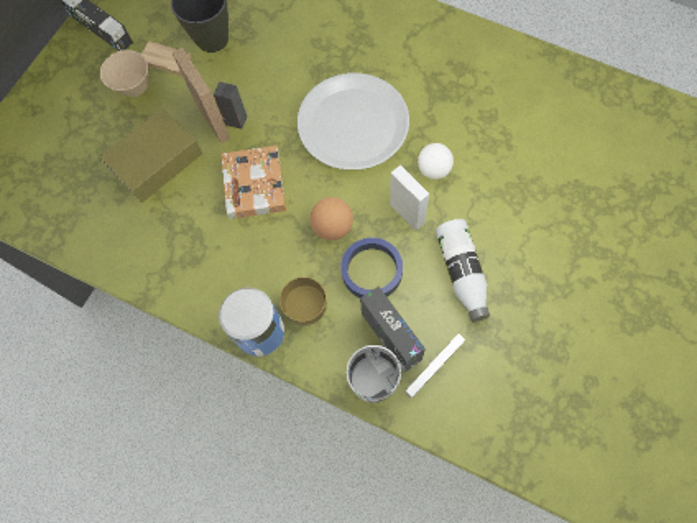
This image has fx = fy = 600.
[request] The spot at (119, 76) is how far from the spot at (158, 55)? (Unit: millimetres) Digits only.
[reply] 78
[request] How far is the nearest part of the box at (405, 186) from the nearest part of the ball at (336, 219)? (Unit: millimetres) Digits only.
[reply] 67
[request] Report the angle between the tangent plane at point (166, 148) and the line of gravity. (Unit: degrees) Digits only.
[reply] 89
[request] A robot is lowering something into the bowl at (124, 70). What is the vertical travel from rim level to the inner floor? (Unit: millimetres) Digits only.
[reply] 38
